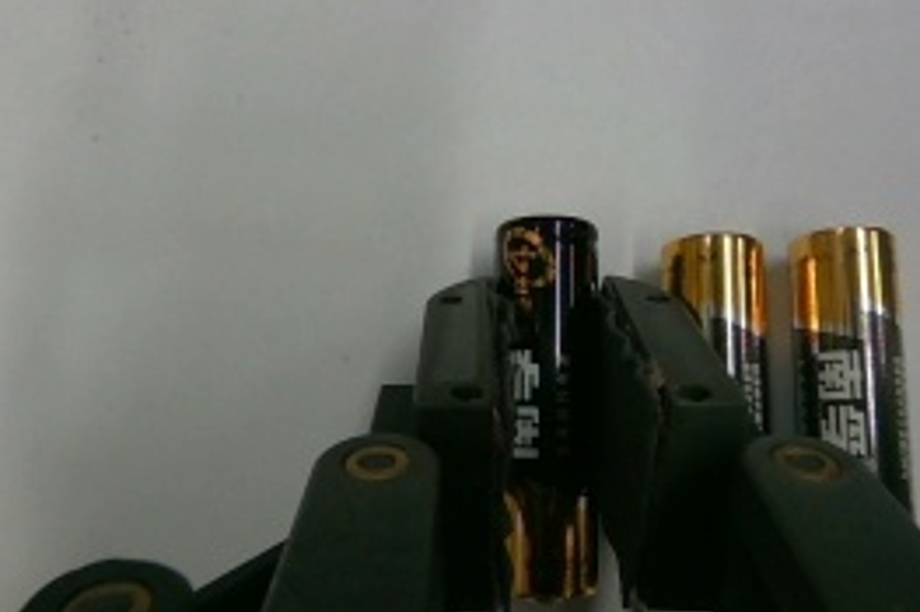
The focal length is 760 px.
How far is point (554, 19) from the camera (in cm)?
12.5
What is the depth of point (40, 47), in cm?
12.3
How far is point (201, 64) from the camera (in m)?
0.12
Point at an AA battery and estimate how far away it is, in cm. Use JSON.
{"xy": [844, 264], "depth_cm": 10.4}
